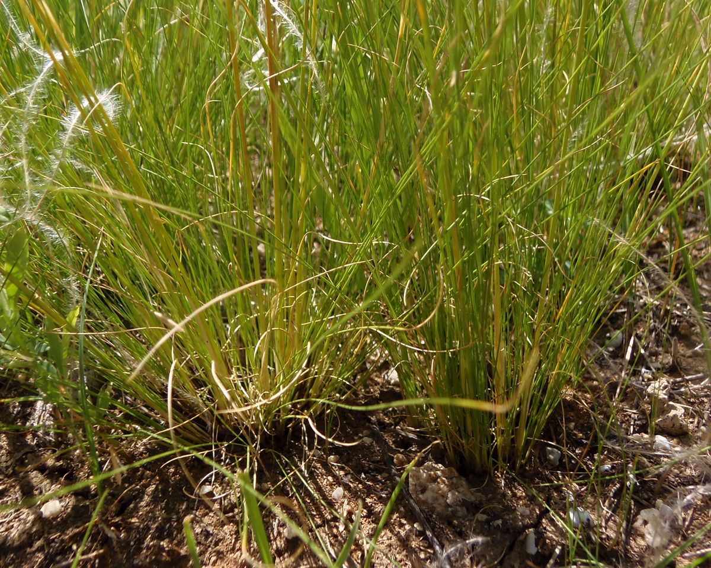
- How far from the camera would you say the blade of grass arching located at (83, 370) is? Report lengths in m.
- I'd estimate 0.347 m.
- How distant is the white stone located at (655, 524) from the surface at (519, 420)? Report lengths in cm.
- My estimate is 6.9 cm.
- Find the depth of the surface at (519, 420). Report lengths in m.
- Roughly 0.389 m from the viewpoint.
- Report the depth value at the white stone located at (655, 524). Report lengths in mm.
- Roughly 374 mm.
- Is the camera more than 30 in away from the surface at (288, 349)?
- no
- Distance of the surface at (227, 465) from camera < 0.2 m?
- no
